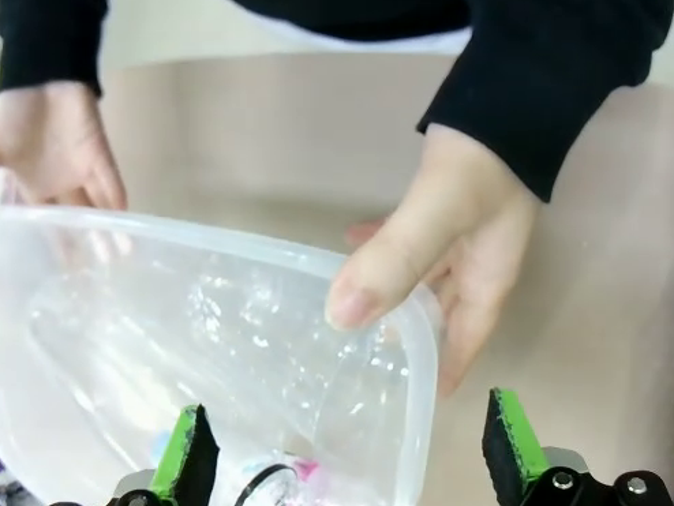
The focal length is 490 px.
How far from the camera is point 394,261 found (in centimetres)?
17.3

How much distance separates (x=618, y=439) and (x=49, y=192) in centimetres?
44.8

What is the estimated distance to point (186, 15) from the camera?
1.64 meters

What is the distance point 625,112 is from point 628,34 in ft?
0.36

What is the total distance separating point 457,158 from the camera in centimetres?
18.9

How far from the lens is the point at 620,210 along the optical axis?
0.986 feet

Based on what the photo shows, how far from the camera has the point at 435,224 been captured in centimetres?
18.0

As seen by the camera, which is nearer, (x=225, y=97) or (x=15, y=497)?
(x=225, y=97)

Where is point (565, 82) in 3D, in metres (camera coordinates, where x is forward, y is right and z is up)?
(0.194, 0.100, 0.076)

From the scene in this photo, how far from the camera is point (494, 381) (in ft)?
1.11

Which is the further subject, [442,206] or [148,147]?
[148,147]

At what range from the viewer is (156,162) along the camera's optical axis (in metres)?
0.47

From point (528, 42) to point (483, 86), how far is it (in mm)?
32

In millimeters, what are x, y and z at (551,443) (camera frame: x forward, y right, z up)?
(321, 158, -137)

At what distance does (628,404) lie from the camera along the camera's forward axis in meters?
0.30

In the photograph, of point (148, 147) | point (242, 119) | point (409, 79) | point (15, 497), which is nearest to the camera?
point (409, 79)

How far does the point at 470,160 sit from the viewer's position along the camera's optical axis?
189 mm

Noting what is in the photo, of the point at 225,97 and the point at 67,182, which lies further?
the point at 225,97

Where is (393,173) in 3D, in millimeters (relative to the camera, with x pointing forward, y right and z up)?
(367, 42, 59)

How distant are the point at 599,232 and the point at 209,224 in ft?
1.06

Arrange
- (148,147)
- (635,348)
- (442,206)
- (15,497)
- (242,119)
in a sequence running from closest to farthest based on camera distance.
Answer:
1. (442,206)
2. (635,348)
3. (242,119)
4. (148,147)
5. (15,497)

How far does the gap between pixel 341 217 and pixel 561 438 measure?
237mm

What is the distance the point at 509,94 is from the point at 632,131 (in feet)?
0.55
